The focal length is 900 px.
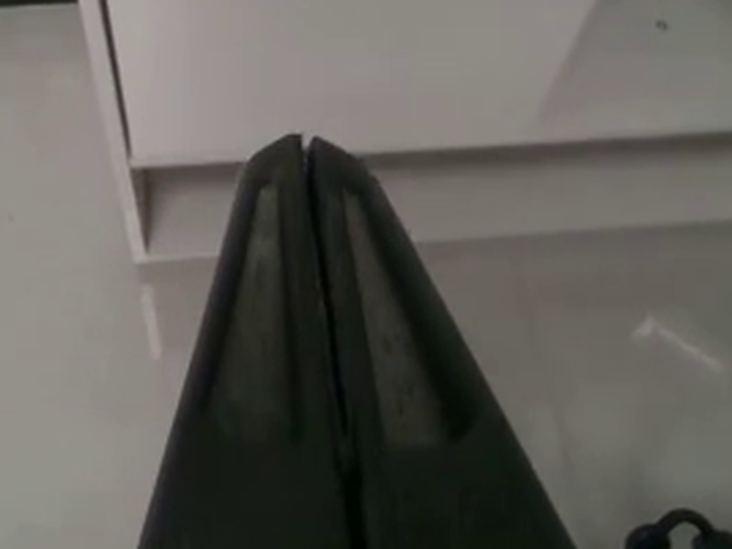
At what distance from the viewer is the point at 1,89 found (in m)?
0.566

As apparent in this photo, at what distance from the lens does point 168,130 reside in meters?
0.422

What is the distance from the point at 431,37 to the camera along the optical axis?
397mm

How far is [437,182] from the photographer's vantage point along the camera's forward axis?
573mm

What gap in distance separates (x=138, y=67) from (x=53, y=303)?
7.59 inches

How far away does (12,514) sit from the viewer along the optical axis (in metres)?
0.463

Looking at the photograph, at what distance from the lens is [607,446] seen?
1.764ft

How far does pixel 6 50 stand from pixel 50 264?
0.165 metres

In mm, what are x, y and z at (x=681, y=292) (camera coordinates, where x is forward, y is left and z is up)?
(587, -189, -9)

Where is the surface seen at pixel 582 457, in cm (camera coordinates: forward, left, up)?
(53.2, -11.7, -10.0)

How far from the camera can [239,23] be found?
1.210 feet

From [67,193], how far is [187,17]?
0.225 m

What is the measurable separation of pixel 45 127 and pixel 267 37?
24.7 cm

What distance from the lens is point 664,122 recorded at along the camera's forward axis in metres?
0.487

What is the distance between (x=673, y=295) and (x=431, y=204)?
6.19 inches

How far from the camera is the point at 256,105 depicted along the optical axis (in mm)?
417

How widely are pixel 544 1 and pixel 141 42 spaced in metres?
0.172

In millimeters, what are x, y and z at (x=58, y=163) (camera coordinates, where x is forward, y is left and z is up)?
(553, 198, 71)
